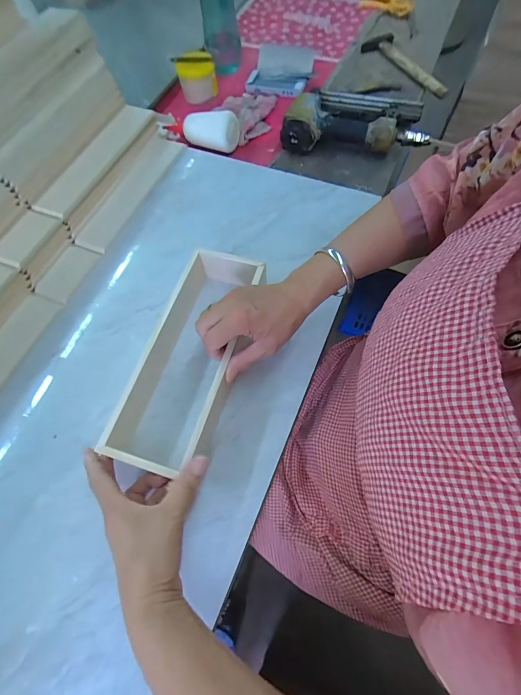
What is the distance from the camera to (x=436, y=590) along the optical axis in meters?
0.151

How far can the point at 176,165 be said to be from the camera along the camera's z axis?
605mm

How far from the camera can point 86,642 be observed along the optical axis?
12.79 inches

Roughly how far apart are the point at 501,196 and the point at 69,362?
1.642ft

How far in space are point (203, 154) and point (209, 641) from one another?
0.687 m

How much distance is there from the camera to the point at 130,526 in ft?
0.950

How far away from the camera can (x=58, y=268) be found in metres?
0.509

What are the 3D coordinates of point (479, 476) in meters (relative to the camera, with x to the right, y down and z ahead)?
(0.096, 0.057, 0.146)

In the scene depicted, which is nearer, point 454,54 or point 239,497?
point 239,497

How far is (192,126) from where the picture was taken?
613 mm

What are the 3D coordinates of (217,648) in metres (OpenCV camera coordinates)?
(-0.031, 0.222, 0.245)

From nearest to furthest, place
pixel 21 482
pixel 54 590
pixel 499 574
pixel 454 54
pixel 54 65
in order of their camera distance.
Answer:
pixel 499 574 < pixel 54 590 < pixel 21 482 < pixel 54 65 < pixel 454 54

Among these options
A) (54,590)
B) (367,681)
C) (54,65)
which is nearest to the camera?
(54,590)

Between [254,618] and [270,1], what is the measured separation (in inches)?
64.65

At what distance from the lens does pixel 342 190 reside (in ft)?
1.855

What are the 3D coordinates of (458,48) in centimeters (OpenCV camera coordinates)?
(111.9, -168.8, 187.7)

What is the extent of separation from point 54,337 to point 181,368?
7.40 inches

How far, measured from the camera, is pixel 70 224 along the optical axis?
1.716 ft

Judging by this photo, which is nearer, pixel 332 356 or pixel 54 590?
pixel 54 590

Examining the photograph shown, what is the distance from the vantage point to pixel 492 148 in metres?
0.283

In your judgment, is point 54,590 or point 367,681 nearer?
point 54,590

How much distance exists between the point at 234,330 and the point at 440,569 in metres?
0.257

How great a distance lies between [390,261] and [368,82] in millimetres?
569
